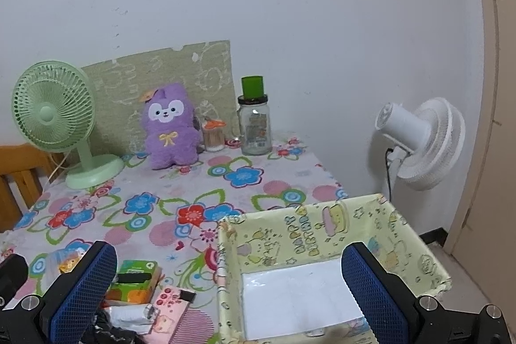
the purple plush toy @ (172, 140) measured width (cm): 12
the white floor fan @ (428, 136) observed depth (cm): 61
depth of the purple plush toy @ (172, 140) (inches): 25
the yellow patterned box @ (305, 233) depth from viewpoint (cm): 30
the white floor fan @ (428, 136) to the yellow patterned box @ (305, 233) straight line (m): 0.59
